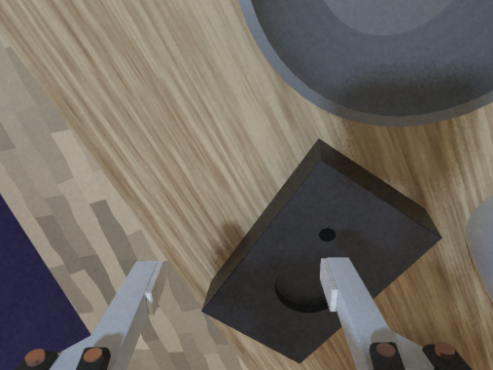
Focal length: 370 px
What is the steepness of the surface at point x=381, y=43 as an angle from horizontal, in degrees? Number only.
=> 40
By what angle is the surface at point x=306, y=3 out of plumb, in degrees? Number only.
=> 48
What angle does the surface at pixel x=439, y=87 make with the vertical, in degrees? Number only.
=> 21
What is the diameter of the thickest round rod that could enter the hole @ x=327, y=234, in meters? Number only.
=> 0.01
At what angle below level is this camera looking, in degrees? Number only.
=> 64
